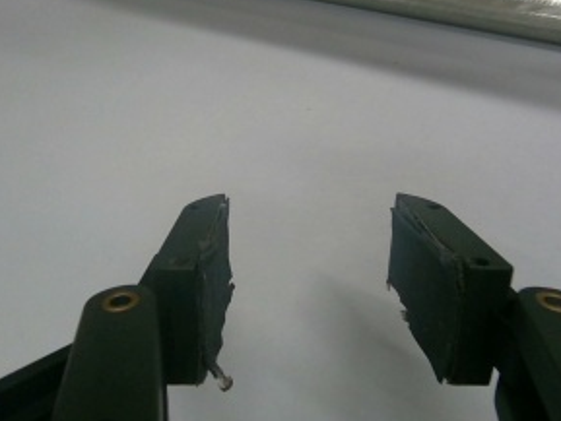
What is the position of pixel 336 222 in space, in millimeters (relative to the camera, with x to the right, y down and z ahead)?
(20, 4, 148)

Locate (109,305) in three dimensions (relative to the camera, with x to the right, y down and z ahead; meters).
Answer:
(-0.027, 0.015, 0.067)

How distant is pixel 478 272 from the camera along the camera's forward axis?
0.07 meters

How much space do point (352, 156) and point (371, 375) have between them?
0.08m

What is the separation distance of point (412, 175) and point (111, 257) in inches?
4.47

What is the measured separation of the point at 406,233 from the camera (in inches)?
3.49

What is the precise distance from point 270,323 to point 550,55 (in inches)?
6.59

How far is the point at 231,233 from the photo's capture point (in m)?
0.15

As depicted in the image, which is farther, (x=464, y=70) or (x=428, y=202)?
(x=464, y=70)

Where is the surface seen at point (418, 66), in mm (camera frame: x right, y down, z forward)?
(62, -65, 190)

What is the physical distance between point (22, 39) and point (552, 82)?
0.28m

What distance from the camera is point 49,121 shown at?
0.659 ft

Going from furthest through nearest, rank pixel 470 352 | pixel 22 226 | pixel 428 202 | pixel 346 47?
pixel 346 47 → pixel 22 226 → pixel 428 202 → pixel 470 352

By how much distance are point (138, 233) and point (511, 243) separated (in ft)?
0.42

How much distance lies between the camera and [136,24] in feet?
0.80

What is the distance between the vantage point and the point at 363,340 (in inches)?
4.88

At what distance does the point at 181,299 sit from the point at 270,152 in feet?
0.35

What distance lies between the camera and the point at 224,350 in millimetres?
127

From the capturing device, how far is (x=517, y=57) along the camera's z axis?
185 mm

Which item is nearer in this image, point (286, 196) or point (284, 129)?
point (286, 196)

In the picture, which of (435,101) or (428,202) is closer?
(428,202)

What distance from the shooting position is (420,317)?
85 millimetres

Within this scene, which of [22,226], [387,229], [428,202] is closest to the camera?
[428,202]
